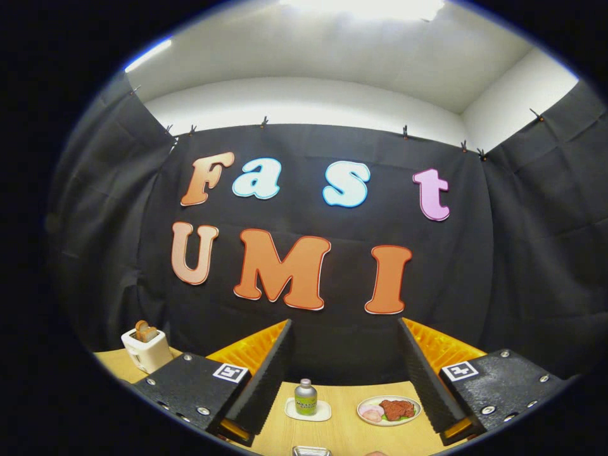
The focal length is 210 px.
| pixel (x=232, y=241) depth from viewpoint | 86.1 cm. |
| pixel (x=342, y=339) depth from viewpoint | 68.1 cm. |
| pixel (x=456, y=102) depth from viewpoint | 128.2 cm. |
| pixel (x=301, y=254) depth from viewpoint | 79.8 cm. |
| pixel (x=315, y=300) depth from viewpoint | 74.0 cm. |
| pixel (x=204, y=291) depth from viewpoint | 81.3 cm. |
